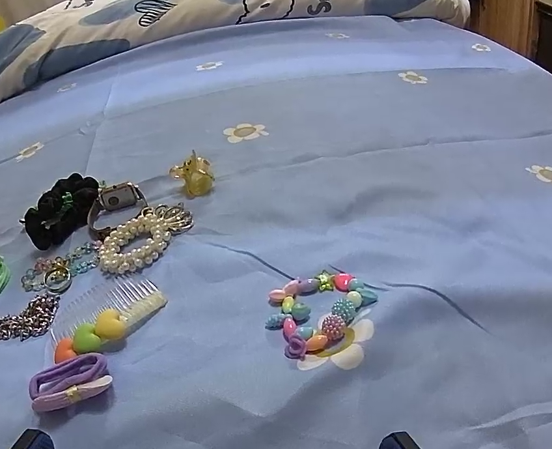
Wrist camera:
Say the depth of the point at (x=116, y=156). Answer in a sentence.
In camera coordinates, the point at (x=116, y=156) has a depth of 44 centimeters.
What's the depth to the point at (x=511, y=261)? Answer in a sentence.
The depth of the point at (x=511, y=261) is 26 centimeters.
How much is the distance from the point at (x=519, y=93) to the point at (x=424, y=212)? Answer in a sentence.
As the crow flies, the point at (x=519, y=93) to the point at (x=424, y=212) is 43 centimeters.
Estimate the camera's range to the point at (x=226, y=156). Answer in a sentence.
The distance between the lens and the point at (x=226, y=156) is 41 centimeters.
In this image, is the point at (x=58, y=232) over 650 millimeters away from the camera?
Nope
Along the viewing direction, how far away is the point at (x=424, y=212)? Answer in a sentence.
From where the picture was taken, the point at (x=424, y=212) is about 31 centimeters away.
